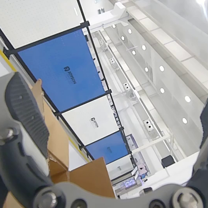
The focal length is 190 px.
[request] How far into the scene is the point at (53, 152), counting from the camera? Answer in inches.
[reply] 22
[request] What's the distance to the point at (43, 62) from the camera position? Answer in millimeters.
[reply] 2735
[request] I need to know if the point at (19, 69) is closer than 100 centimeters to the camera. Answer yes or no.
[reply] No
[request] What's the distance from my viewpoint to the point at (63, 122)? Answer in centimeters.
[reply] 383
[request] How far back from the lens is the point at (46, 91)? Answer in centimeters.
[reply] 315
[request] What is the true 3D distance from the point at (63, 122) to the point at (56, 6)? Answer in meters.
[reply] 2.26
